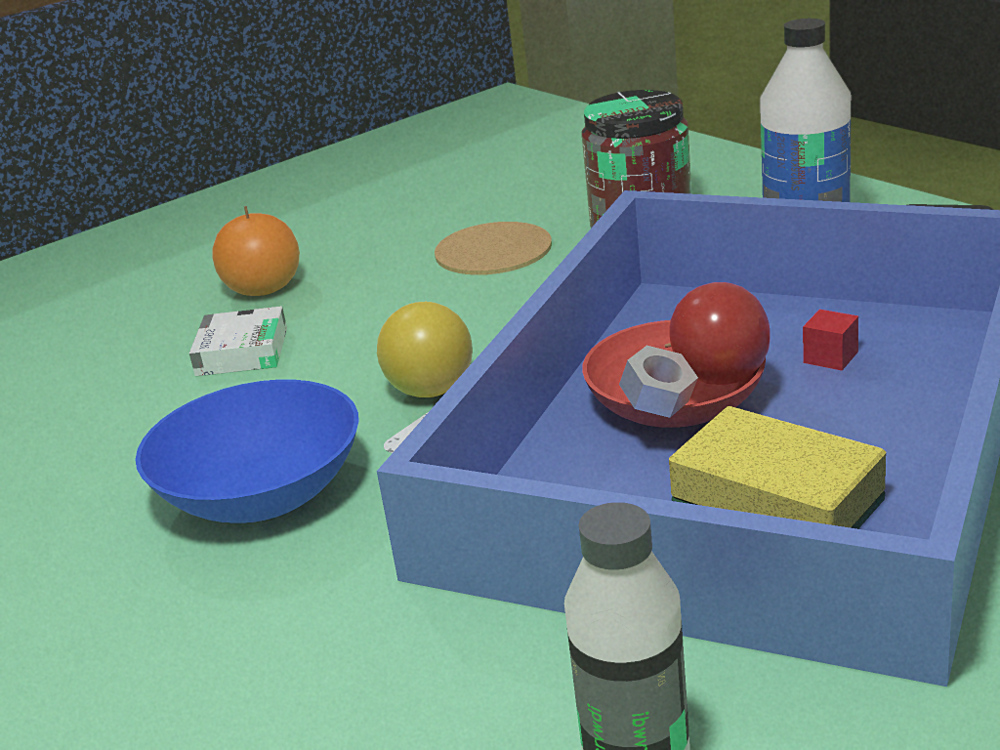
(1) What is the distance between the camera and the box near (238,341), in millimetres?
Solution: Around 1014 mm.
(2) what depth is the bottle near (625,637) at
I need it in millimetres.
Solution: Around 562 mm.
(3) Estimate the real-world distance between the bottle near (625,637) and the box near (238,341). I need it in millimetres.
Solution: Around 533 mm.
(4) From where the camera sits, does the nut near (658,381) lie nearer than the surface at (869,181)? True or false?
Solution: True.
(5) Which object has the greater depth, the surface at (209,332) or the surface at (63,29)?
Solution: The surface at (63,29).
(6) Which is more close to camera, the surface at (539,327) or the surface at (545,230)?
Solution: The surface at (539,327).
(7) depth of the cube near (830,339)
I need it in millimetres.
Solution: Around 899 mm.
